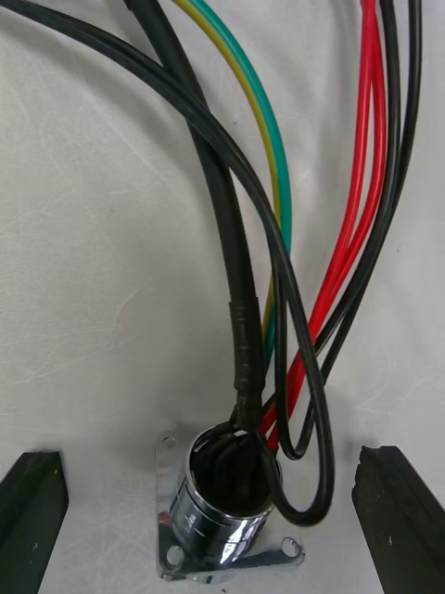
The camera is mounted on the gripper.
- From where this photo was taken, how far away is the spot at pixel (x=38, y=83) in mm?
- ~79 mm
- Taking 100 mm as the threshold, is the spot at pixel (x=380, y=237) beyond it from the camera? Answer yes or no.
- no
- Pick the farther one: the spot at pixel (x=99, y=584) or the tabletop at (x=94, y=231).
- the spot at pixel (x=99, y=584)
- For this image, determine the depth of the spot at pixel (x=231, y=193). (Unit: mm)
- ~74 mm
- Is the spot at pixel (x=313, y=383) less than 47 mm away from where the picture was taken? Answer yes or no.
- no
